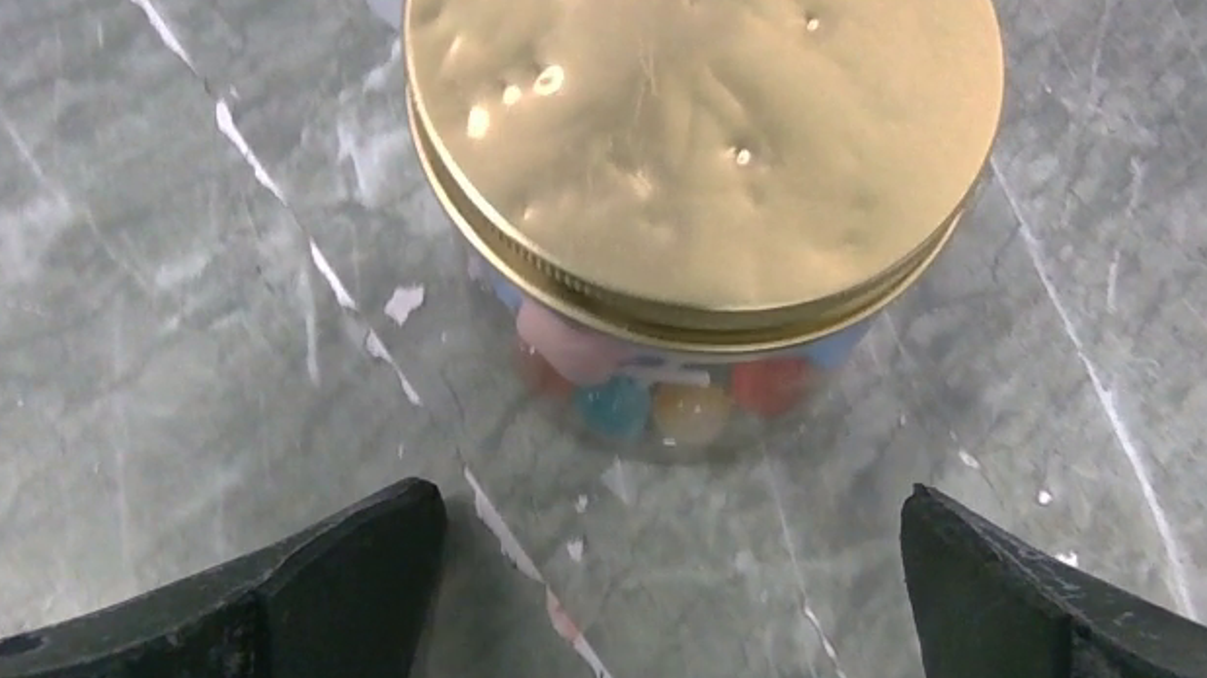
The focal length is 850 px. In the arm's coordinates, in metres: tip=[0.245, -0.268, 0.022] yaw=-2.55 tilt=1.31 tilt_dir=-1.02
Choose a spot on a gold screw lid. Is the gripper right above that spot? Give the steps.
Gold screw lid: at (704, 110)
Where the gripper would land: (659, 513)
Error right in the image ≈ -0.003 m
Error up in the image ≈ 0.035 m
Image right, in the arm's axes = (cos(yaw), sin(yaw)) = (cos(-2.55), sin(-2.55)) = (-0.830, -0.558)
Image up, in the arm's axes = (-sin(yaw), cos(yaw)) = (0.558, -0.830)
Move = error right * image right + error up * image up = -0.003 * (-0.830, -0.558) + 0.035 * (0.558, -0.830) = (0.022, -0.027) m
Target = tip + move = (0.245, -0.268) + (0.022, -0.027) = (0.267, -0.295) m
Distance to move = sqrt(0.022^2 + (-0.027)^2) = 0.035 m
Lined up (within 0.02 m)? 0.035 >= 0.02, so no
